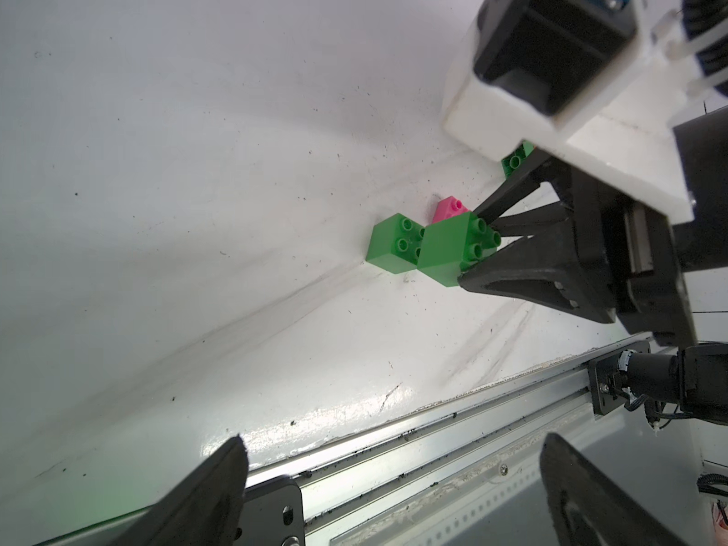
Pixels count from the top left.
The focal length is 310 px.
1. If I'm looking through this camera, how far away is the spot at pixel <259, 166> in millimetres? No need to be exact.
roughly 223 mm
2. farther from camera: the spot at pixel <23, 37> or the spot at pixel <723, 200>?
the spot at pixel <23, 37>
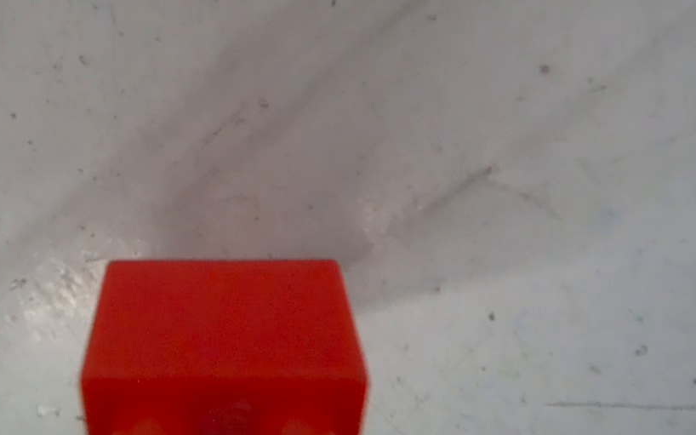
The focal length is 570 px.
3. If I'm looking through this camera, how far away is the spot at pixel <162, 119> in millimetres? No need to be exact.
roughly 98 mm
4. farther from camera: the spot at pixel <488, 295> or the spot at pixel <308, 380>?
the spot at pixel <488, 295>
